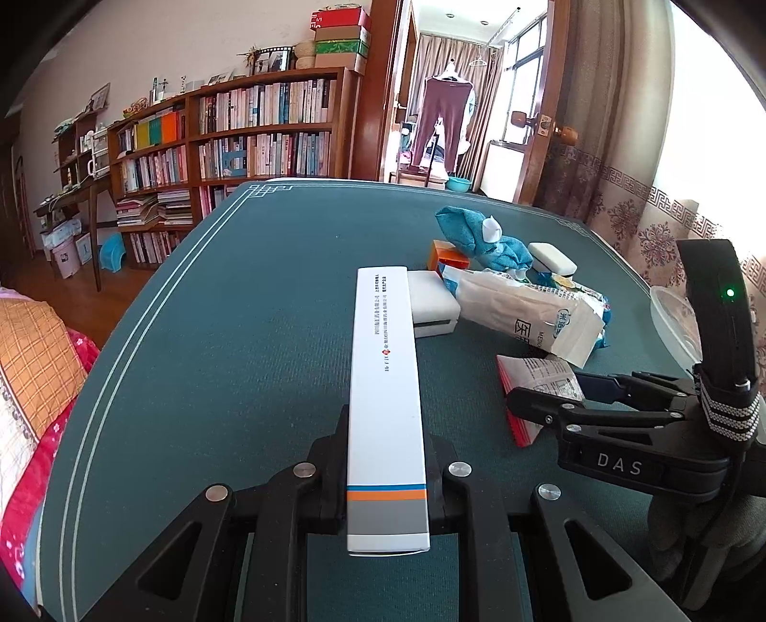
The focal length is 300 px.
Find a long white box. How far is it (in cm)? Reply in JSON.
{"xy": [387, 506], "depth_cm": 6.6}
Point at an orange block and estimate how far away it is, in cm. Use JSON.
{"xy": [443, 251], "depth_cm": 26.7}
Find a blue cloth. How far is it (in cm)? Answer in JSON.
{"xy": [461, 225], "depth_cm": 24.3}
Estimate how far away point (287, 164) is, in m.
1.126
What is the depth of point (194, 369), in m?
0.177
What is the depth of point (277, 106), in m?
0.946
